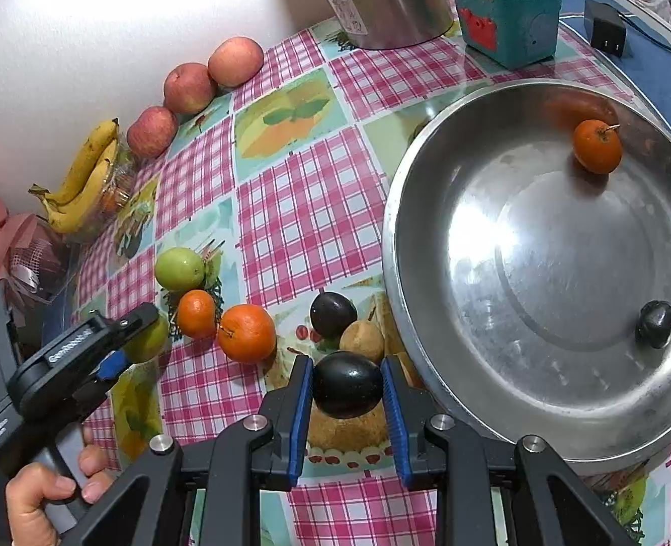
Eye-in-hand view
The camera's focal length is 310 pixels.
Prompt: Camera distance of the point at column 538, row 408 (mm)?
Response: 125 millimeters.

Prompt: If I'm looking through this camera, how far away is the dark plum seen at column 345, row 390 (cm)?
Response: 10.9 centimeters.

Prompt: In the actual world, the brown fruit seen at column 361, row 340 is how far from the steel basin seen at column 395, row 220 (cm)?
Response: 6.6 centimeters.

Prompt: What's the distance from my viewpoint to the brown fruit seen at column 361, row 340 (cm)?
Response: 16.0 centimeters.

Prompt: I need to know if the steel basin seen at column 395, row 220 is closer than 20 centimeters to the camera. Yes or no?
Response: Yes.

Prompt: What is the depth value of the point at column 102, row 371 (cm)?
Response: 19.7 centimeters.

